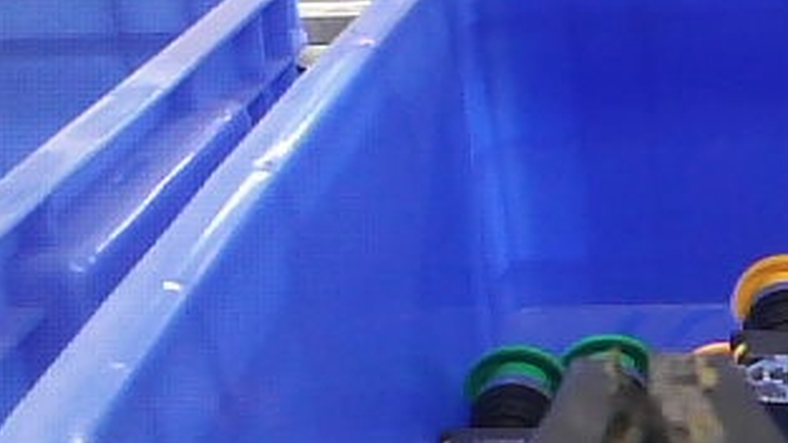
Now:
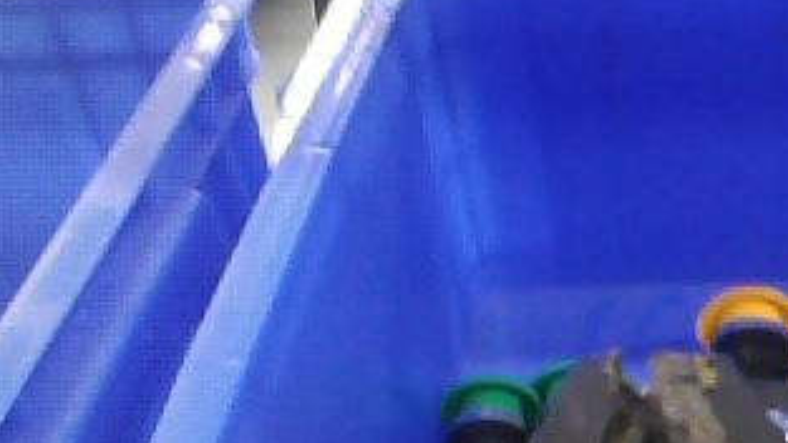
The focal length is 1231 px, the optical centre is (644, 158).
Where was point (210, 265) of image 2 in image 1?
hidden
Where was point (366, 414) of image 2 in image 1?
[392, 325]
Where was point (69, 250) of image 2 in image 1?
[110, 106]
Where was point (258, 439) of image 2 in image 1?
[284, 254]
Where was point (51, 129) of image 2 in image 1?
hidden
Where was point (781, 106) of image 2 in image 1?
out of view
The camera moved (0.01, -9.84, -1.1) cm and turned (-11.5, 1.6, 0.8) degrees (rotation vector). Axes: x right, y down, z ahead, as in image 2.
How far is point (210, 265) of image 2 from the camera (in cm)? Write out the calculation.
Match in image 1: hidden, so can't triangulate
Depth: about 38.2 cm
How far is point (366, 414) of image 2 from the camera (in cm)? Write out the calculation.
Match in image 1: (392, 325)
Lens distortion: small
With the camera's turn undone = (392, 325) rotated by (11.5, -1.6, -0.8) degrees = (358, 81)
Parallax in y = 81 - 414 = -333 px
Pixels from centre = 81 - 158 = -77 px
Depth = (focal length * move down - pixels from centre * move ahead) / parallax = (1231 * (-9.84) - (-77) * (-1.1)) / (-333) = (-12113.04 - 84.7) / (-333) = -12197.74 / (-333) = 36.6 cm
